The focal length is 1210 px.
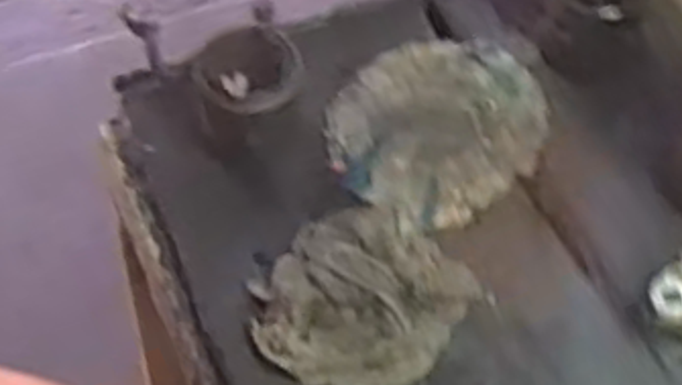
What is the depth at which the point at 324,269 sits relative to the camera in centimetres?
88.8

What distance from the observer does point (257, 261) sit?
918 millimetres

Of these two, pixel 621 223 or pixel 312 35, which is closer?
pixel 621 223

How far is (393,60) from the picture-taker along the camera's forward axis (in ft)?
3.385

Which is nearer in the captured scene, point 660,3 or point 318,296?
point 318,296

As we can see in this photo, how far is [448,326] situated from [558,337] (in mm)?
84

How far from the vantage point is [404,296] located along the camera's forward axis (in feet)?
2.896

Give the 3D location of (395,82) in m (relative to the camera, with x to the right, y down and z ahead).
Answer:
(0.047, -0.093, 1.020)

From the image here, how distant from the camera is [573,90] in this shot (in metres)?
1.039

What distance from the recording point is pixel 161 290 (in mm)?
938

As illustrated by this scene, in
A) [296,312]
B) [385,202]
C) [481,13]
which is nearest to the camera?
[296,312]

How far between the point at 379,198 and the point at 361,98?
0.332 feet

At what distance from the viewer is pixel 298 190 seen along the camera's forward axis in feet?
3.151

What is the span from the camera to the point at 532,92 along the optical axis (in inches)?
39.42

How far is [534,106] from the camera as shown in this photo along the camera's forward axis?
997 mm

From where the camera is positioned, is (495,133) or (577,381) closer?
(577,381)

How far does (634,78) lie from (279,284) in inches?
14.21

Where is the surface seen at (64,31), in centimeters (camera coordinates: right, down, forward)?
(-59.3, -34.6, 265.1)

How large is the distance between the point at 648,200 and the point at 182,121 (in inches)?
14.92

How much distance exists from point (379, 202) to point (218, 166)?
5.20 inches

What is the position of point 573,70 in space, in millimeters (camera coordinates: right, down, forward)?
(199, -105, 1027)

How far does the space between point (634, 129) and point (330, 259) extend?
31.4cm

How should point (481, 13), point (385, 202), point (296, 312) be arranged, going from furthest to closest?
point (481, 13), point (385, 202), point (296, 312)
